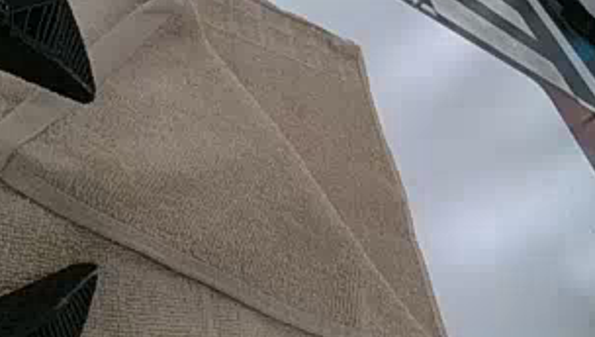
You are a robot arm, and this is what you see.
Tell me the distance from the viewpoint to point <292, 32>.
39.2 cm
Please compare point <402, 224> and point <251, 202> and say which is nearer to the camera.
point <251, 202>
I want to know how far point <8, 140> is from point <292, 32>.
27.0 cm
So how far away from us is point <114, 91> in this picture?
22.8 cm
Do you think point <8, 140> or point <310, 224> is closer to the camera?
point <8, 140>
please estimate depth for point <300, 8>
42.9 cm
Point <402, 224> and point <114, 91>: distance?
22.6 cm
